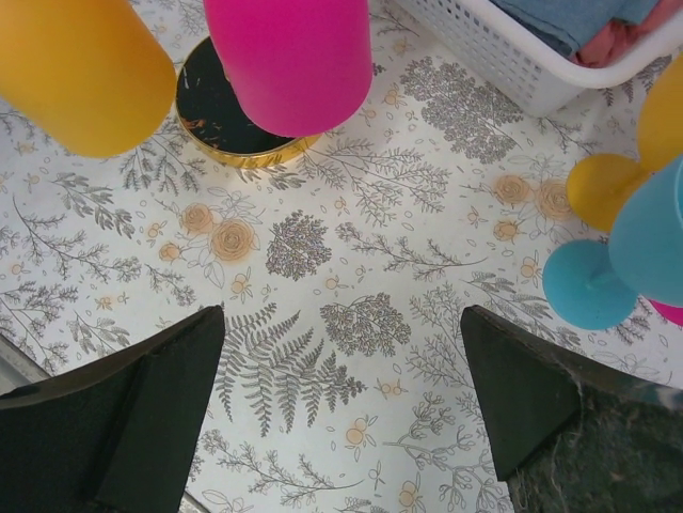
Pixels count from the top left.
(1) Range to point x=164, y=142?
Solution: 15.9 in
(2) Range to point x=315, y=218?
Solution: 14.7 in
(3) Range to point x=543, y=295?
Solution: 13.4 in
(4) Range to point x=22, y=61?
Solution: 7.2 in
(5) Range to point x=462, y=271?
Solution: 13.8 in
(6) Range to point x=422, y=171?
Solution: 14.9 in
